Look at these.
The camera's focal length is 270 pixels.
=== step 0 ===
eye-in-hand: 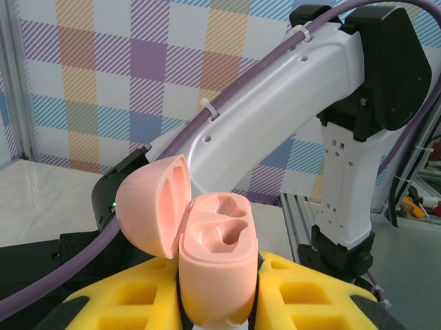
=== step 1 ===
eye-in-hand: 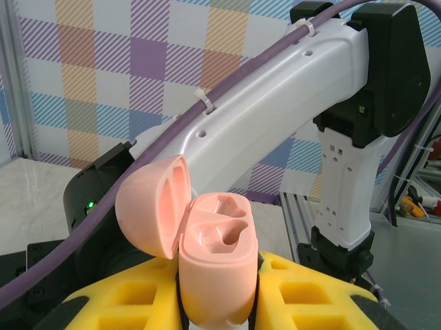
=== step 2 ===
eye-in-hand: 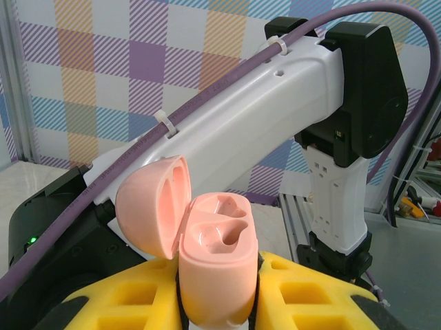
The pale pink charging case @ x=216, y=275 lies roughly 3.4 centimeters from the fingertips.
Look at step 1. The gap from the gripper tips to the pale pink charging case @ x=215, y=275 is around 3.4 centimeters.
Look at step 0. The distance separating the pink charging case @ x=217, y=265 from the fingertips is 3.5 centimeters.
